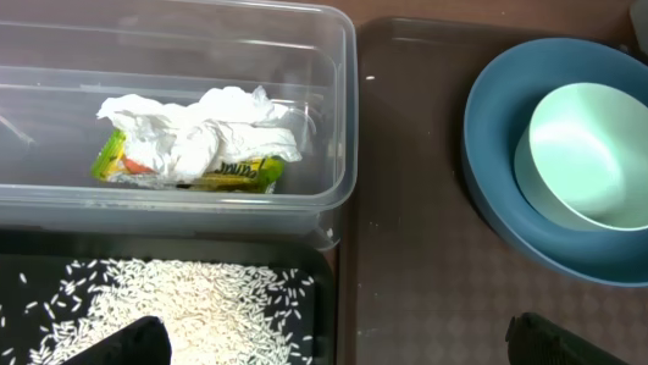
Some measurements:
- the spot at pixel (x=421, y=232) vs the spot at pixel (x=272, y=217) depth delta: 60mm
- the spot at pixel (x=99, y=193) observed depth: 217mm
- depth reading for the spot at pixel (x=199, y=206): 221mm
- the spot at pixel (x=241, y=283) depth (from camera): 278mm
- the spot at pixel (x=576, y=227) observed depth: 284mm
- distance camera to the spot at pixel (x=219, y=119): 288mm
